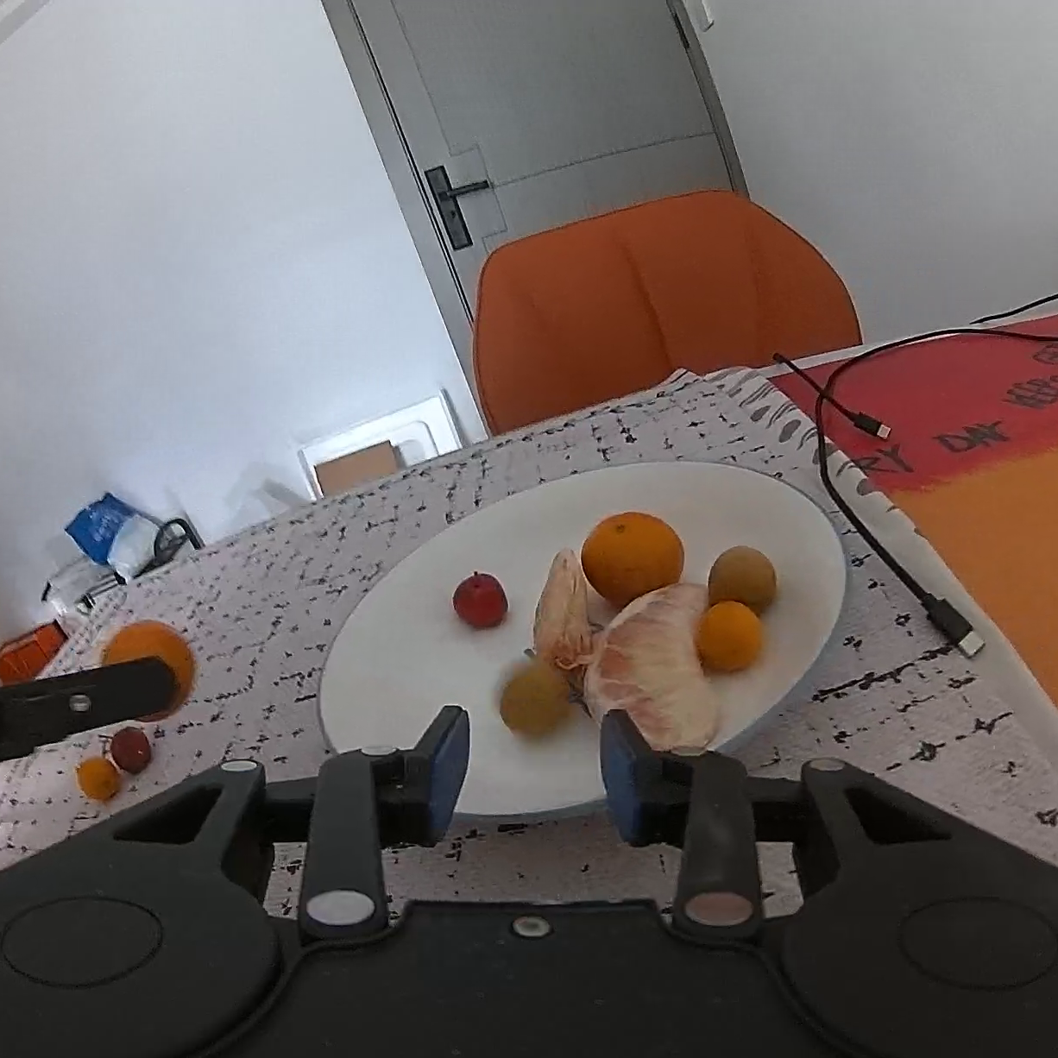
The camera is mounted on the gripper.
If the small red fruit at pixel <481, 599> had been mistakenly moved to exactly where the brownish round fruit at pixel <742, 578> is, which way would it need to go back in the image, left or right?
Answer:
left
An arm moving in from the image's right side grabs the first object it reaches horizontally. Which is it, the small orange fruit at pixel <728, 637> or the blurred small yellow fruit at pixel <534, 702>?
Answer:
the small orange fruit
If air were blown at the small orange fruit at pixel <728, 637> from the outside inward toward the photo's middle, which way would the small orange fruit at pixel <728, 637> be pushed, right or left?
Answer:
left
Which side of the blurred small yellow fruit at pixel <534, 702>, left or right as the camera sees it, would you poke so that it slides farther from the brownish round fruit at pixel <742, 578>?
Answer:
right
